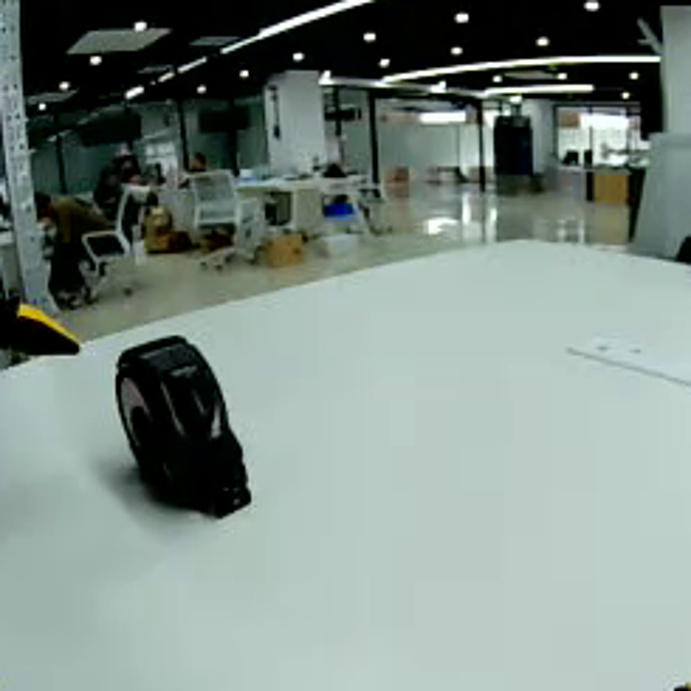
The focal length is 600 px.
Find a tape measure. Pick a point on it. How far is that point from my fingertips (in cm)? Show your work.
Where the fingertips would meet: at (348, 672), depth ≈ 12.5 cm
Tape measure: at (187, 424), depth ≈ 31.5 cm
Ahead = object depth - fingertip depth = 31.5 - 12.5 = 19.0 cm
Right of the fingertips ≈ -8.1 cm
Down from the fingertips ≈ -4.8 cm
Straight-line distance = √(ahead² + right² + down²) = √(19.0² + (-8.1)² + (-4.8)²) = 21.2 cm
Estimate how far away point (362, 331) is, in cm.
60.5
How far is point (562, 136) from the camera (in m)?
4.968
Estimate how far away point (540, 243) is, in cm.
110.1
